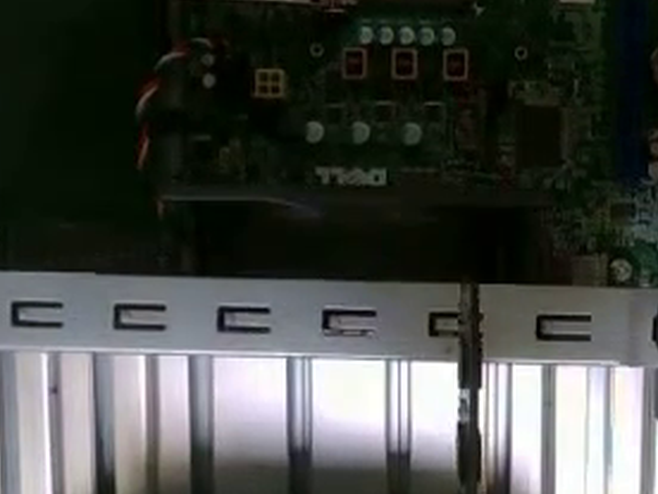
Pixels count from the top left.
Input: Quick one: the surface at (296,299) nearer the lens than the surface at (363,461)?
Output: Yes.
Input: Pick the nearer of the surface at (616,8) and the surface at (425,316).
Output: Going with the surface at (425,316).
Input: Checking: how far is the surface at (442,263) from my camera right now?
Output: Maybe 8.3 inches.
